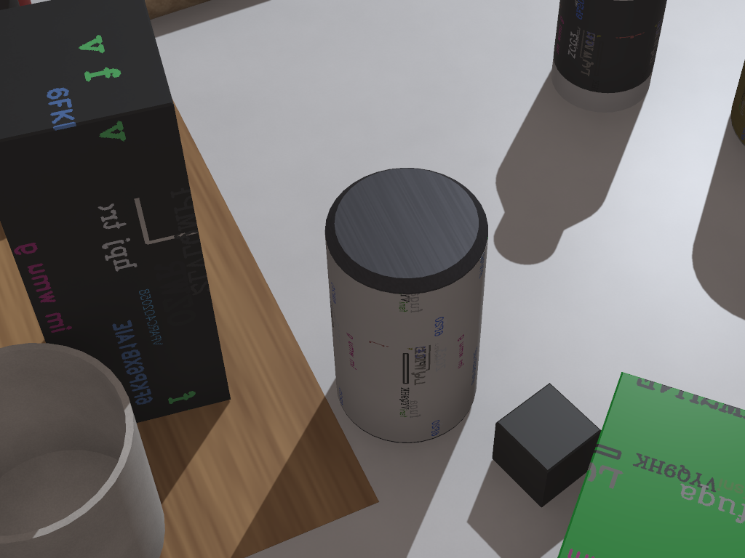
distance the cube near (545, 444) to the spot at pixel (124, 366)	187 millimeters
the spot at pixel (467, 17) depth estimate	787 millimeters
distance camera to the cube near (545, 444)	568 millimeters
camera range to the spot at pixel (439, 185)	541 millimeters
